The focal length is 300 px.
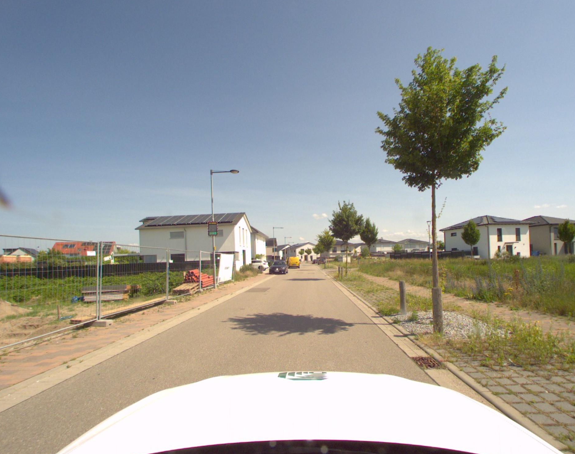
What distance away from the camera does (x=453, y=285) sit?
10876 millimetres

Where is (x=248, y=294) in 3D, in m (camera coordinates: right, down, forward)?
(-1.70, 3.00, 13.12)

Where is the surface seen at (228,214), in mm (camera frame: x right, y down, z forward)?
(-7117, -1371, 37196)

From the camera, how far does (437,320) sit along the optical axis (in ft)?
17.8

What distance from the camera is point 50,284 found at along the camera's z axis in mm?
28587

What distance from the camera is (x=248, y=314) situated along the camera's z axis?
8.32 meters

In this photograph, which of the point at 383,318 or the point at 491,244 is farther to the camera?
the point at 491,244

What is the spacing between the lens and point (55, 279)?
106ft

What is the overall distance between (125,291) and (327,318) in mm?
22391

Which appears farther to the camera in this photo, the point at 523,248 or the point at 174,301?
the point at 523,248

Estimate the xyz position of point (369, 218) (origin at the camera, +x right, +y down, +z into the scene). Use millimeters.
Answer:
(9775, -926, 35385)

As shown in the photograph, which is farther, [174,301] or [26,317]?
[26,317]

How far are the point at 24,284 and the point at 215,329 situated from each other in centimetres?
3231

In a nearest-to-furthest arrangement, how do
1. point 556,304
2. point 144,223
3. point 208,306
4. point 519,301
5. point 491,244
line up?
point 556,304 → point 519,301 → point 208,306 → point 144,223 → point 491,244

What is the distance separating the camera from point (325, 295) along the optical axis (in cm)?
1216

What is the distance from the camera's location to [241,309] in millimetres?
9133

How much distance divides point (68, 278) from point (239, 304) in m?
28.0

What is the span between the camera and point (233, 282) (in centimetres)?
2014

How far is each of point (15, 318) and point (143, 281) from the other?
10204 millimetres

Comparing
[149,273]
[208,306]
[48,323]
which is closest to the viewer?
[208,306]

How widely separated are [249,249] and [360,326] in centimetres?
3578

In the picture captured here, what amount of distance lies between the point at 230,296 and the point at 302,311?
509 cm

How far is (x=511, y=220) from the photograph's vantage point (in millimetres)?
51026
